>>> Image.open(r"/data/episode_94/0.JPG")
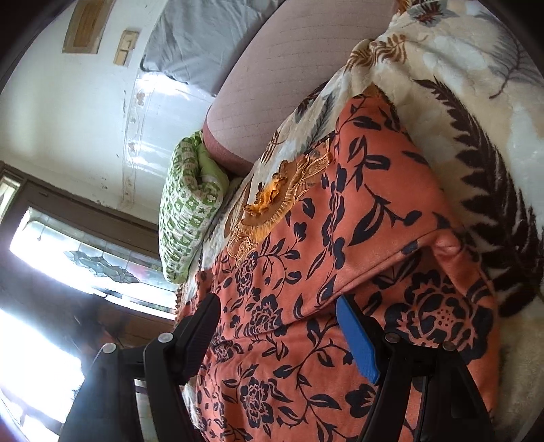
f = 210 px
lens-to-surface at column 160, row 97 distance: 63 cm
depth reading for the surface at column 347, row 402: 11 cm
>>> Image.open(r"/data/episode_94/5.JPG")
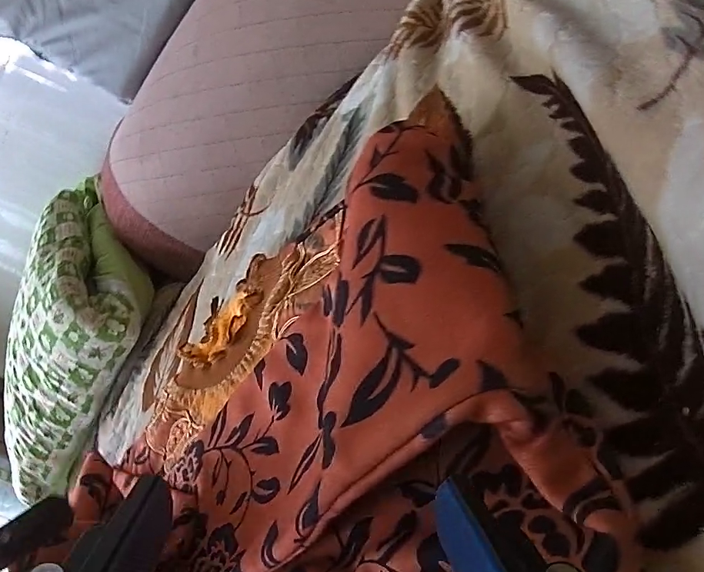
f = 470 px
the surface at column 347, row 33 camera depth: 46 cm
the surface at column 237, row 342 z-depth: 36 cm
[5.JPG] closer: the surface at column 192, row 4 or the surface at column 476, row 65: the surface at column 476, row 65
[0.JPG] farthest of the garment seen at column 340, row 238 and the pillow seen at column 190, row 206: the pillow
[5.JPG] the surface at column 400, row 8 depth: 44 cm
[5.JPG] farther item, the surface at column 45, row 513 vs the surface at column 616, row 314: the surface at column 45, row 513
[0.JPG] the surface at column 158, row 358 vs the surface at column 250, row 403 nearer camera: the surface at column 158, row 358
